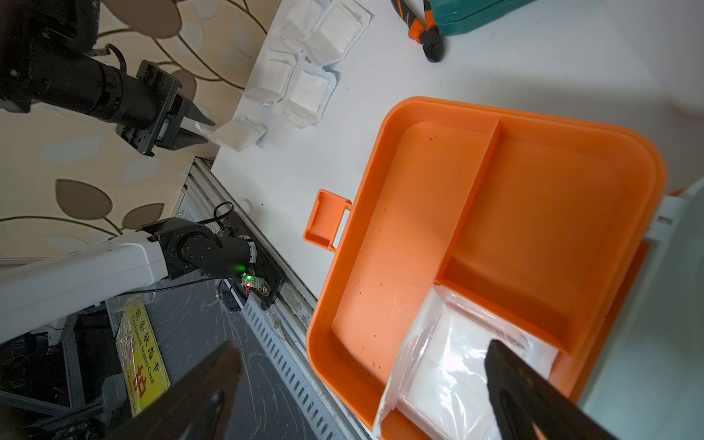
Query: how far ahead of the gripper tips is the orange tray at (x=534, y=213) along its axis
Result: 7.9 cm
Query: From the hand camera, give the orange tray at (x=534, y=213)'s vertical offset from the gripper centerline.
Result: 1.9 cm up
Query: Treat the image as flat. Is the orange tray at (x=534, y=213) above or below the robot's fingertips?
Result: above
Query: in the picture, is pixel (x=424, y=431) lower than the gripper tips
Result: yes
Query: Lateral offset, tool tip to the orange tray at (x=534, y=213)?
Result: 11.1 cm to the right
